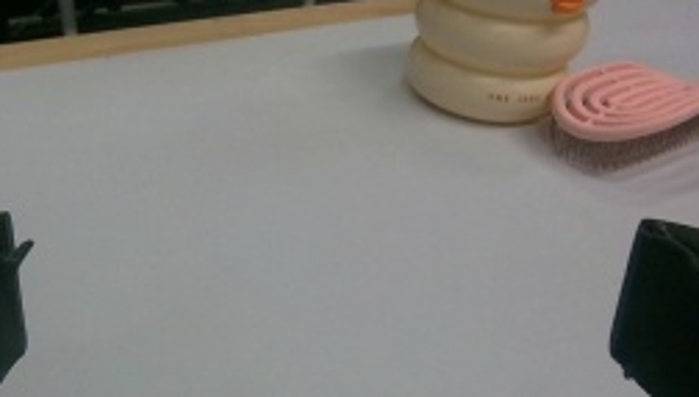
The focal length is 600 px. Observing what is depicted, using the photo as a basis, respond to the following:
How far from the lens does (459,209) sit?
31.3 cm

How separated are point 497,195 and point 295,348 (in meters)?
0.152

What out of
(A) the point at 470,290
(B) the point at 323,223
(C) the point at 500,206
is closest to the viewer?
(A) the point at 470,290

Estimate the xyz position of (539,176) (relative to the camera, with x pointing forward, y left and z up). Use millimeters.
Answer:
(349, -102, 12)

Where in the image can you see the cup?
(506, 15)

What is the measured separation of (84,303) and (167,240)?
1.95 inches

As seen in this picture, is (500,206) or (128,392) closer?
(128,392)

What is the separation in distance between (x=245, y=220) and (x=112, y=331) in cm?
8.6

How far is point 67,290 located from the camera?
23.0cm

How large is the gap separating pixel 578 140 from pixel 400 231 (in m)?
0.155

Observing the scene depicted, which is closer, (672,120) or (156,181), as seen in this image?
(156,181)

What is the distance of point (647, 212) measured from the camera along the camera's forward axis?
1.094ft

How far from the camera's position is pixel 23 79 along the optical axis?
36.7 cm

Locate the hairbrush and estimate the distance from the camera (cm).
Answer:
[667,104], 36.8 cm

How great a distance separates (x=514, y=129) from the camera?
15.43 inches

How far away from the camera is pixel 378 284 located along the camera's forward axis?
0.260 meters

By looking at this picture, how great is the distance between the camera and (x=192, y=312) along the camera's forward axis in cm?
23.2

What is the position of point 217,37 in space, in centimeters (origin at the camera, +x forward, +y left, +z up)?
(51.0, 11.4, 13.8)

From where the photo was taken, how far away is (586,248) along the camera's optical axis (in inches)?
11.88
